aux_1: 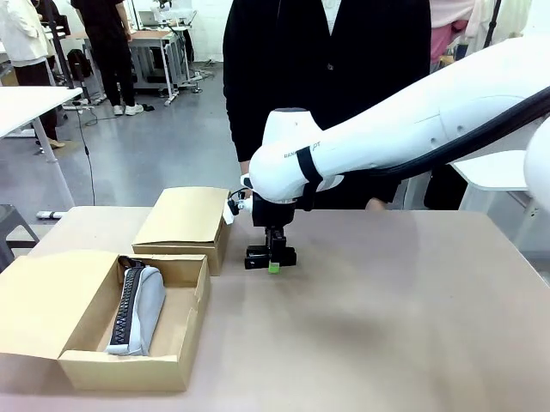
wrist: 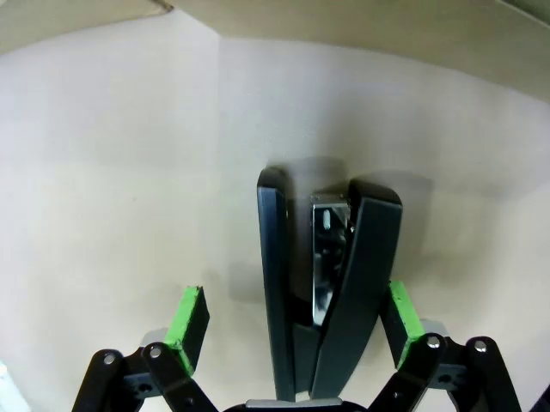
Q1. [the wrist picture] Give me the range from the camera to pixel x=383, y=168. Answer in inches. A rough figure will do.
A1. 5 inches

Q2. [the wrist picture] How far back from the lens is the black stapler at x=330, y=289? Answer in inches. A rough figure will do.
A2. 5 inches

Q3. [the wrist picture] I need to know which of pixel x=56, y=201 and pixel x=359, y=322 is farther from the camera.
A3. Pixel x=56, y=201

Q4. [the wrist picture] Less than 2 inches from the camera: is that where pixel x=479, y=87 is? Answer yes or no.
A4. No

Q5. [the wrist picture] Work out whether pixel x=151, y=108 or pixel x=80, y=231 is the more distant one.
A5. Pixel x=80, y=231

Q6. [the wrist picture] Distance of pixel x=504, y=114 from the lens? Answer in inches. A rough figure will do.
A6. 4 inches

